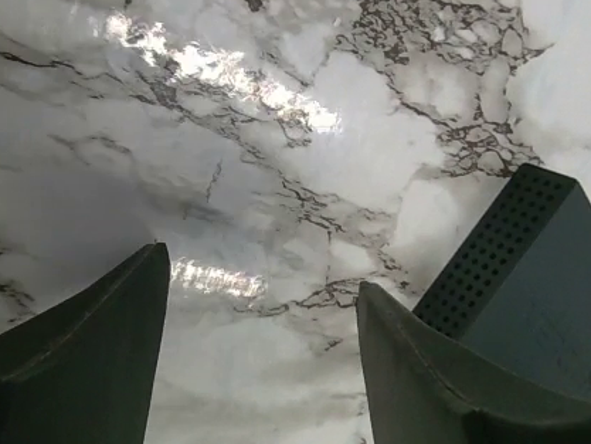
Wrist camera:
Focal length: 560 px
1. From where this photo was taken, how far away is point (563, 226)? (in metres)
0.211 metres
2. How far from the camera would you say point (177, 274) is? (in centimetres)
16.0 centimetres
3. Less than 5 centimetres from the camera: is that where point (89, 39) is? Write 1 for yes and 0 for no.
0
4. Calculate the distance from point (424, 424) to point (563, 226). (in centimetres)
15.6 centimetres
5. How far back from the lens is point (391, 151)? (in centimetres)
18.6 centimetres
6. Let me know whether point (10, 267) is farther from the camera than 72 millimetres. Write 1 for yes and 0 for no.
1
